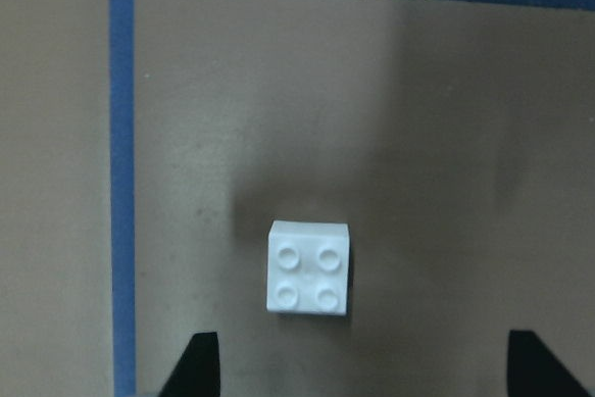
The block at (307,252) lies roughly 42 mm from the fingertips.
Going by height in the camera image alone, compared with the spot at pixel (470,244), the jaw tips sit lower.
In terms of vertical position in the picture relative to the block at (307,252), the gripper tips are further down.
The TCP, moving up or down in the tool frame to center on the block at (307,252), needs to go 20 mm up.
